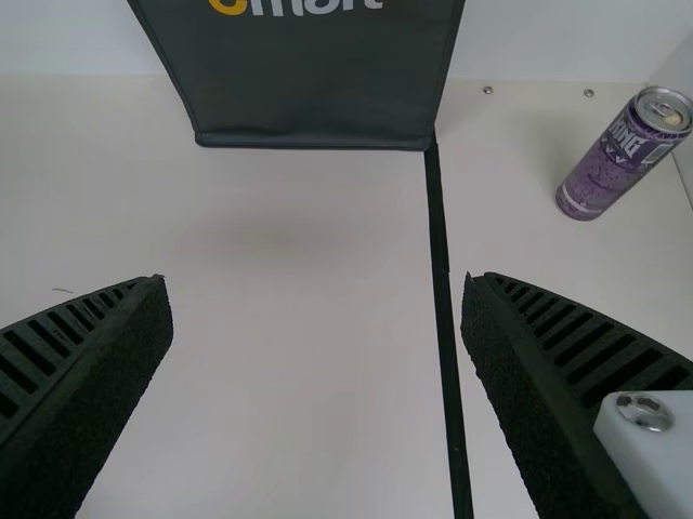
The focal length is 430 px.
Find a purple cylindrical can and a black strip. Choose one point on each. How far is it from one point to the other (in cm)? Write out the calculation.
Purple cylindrical can: at (653, 123), depth ≈ 36.7 cm
Black strip: at (460, 481), depth ≈ 38.4 cm
Offset across the image ≈ 36.0 cm
Depth offset = 38.4 - 36.7 = 1.7 cm
Straight-line distance = √(offset across the image² + depth offset²) = √(36.0² + 1.7²) = 36.0 cm
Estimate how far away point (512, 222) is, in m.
0.50
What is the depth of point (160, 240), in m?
0.48
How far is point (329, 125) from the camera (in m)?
0.51
